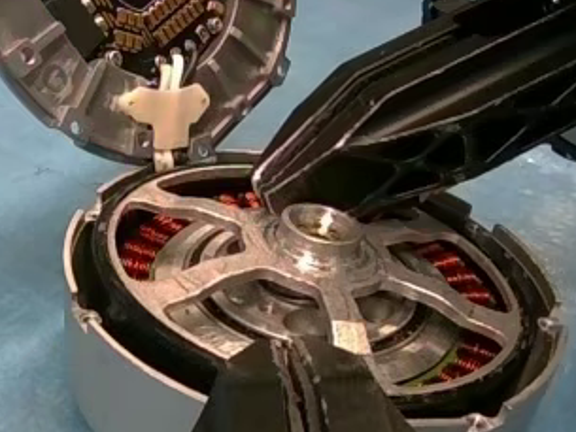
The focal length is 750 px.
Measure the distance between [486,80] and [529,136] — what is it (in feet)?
0.049

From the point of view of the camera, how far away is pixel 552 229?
0.243 meters

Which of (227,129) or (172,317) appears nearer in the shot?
(172,317)

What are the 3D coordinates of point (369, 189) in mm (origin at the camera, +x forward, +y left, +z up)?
(148, -16, 5)

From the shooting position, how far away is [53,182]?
21.7cm

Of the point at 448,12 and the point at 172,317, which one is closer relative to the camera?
the point at 172,317

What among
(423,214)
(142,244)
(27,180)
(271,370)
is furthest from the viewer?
(27,180)

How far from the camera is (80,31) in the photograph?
15.5cm

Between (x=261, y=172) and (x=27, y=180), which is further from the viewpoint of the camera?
(x=27, y=180)

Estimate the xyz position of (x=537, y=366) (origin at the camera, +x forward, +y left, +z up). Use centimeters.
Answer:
(12.8, -4.2, -2.6)

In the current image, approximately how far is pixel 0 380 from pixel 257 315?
2.35 inches

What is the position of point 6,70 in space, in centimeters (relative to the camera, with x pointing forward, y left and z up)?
(13.9, 5.3, 2.7)

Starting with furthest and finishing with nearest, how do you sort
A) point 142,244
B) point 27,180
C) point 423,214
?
point 27,180
point 423,214
point 142,244

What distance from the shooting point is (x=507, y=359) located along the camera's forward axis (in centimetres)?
12.4

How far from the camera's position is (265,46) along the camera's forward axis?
0.634 feet

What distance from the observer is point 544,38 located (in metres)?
0.153

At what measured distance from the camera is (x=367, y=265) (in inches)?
5.40

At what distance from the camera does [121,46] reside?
0.539 feet

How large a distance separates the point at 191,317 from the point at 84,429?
0.132ft

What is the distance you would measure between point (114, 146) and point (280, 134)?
3.5 cm

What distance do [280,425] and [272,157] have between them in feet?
0.266

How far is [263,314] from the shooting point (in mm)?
127
